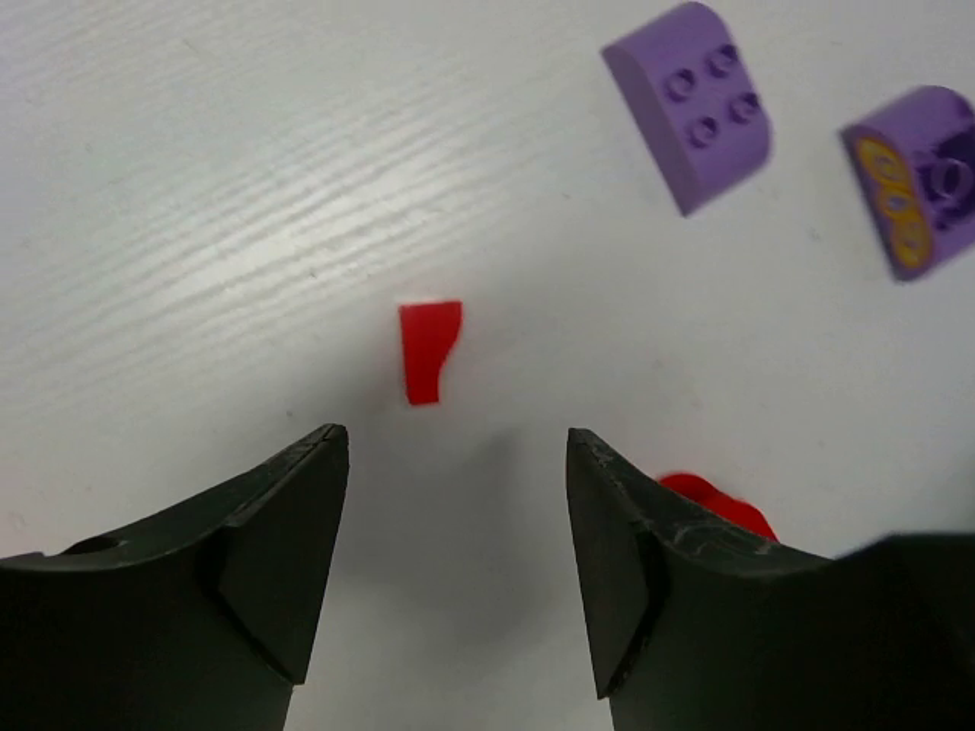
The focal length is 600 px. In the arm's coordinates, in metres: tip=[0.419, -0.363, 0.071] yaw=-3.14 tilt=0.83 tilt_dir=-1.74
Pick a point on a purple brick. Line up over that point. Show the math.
Purple brick: pixel (678, 69)
Spot straight below the gripper: (432, 409)
Error right in the image ≈ 0.073 m
Error up in the image ≈ 0.107 m
Image right, in the arm's axes = (cos(yaw), sin(yaw)) = (cos(-3.14), sin(-3.14)) = (-1.000, -0.002)
Image up, in the arm's axes = (-sin(yaw), cos(yaw)) = (0.002, -1.000)
Move = error right * image right + error up * image up = 0.073 * (-1.000, -0.002) + 0.107 * (0.002, -1.000) = (-0.073, -0.107) m
Goal = tip + move = (0.419, -0.363) + (-0.073, -0.107) = (0.346, -0.470) m
Length of the move = sqrt((-0.073)^2 + (-0.107)^2) = 0.130 m
Lined up before the move (within 0.02 m)? 0.130 >= 0.02, so no
